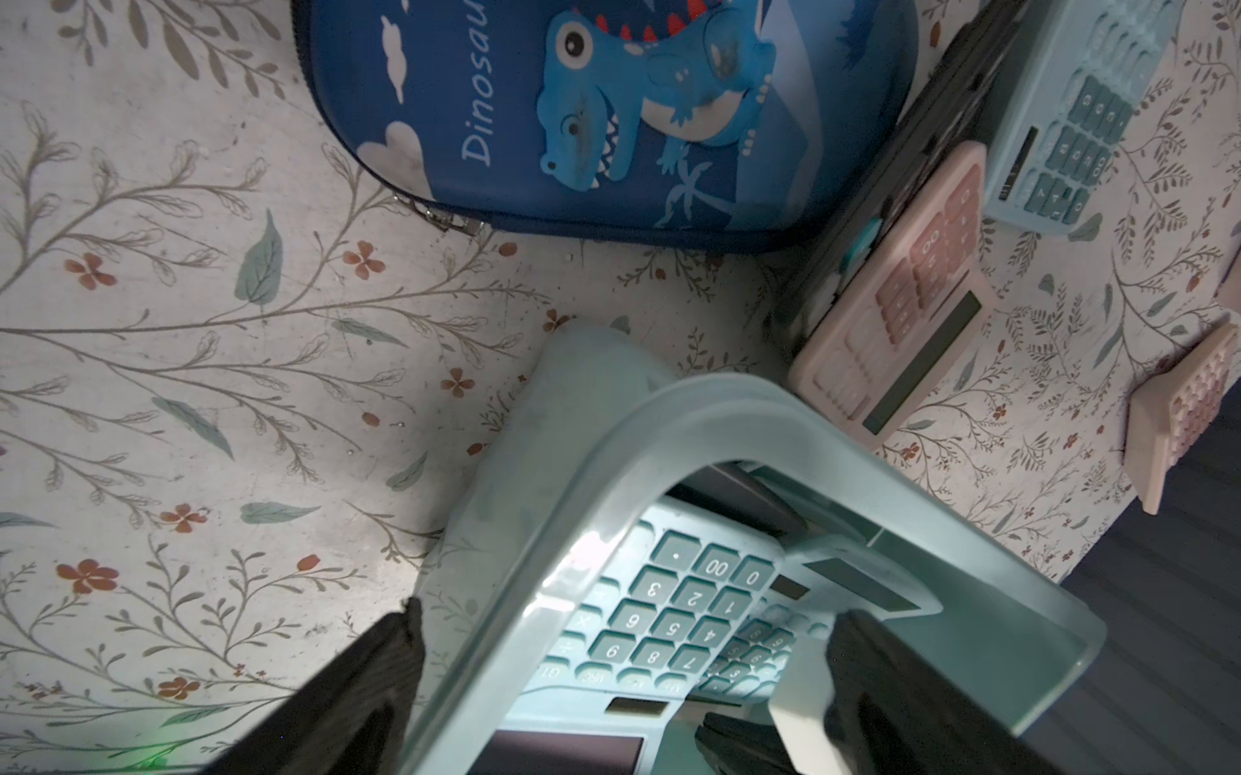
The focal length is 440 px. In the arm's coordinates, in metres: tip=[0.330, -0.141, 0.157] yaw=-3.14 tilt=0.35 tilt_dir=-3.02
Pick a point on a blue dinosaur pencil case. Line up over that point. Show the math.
Blue dinosaur pencil case: pixel (661, 122)
Where the gripper would land: (523, 378)
Offset right in the image: about 0.053 m
Offset up in the image: about 0.101 m
Image right, in the arm's axes = (cos(yaw), sin(yaw)) = (cos(-3.14), sin(-3.14)) = (-1.000, -0.002)
Image up, in the arm's axes = (-sin(yaw), cos(yaw)) = (0.002, -1.000)
Move = offset right * image right + offset up * image up = 0.053 * (-1.000, -0.002) + 0.101 * (0.002, -1.000) = (-0.053, -0.101) m
Goal = tip + move = (0.330, -0.141) + (-0.053, -0.101) = (0.277, -0.242) m
Distance to move = sqrt((-0.053)^2 + (-0.101)^2) = 0.114 m
Lined up already (within 0.02 m)? 0.114 >= 0.02, so no
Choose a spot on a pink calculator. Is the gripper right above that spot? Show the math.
Pink calculator: pixel (915, 305)
Where the gripper would land: (523, 378)
Offset right in the image: about 0.196 m
Offset up in the image: about 0.028 m
Image right, in the arm's axes = (cos(yaw), sin(yaw)) = (cos(-3.14), sin(-3.14)) = (-1.000, -0.002)
Image up, in the arm's axes = (-sin(yaw), cos(yaw)) = (0.002, -1.000)
Move = offset right * image right + offset up * image up = 0.196 * (-1.000, -0.002) + 0.028 * (0.002, -1.000) = (-0.196, -0.028) m
Goal = tip + move = (0.330, -0.141) + (-0.196, -0.028) = (0.134, -0.169) m
Distance to move = sqrt((-0.196)^2 + (-0.028)^2) = 0.198 m
Lined up (within 0.02 m)? 0.198 >= 0.02, so no
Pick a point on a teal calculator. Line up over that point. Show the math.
Teal calculator: pixel (1075, 76)
Where the gripper would land: (523, 378)
Offset right in the image: about 0.285 m
Offset up in the image: about 0.128 m
Image right, in the arm's axes = (cos(yaw), sin(yaw)) = (cos(-3.14), sin(-3.14)) = (-1.000, -0.002)
Image up, in the arm's axes = (-sin(yaw), cos(yaw)) = (0.002, -1.000)
Move = offset right * image right + offset up * image up = 0.285 * (-1.000, -0.002) + 0.128 * (0.002, -1.000) = (-0.285, -0.129) m
Goal = tip + move = (0.330, -0.141) + (-0.285, -0.129) = (0.045, -0.270) m
Distance to move = sqrt((-0.285)^2 + (-0.129)^2) = 0.313 m
Lined up already (within 0.02 m)? 0.313 >= 0.02, so no
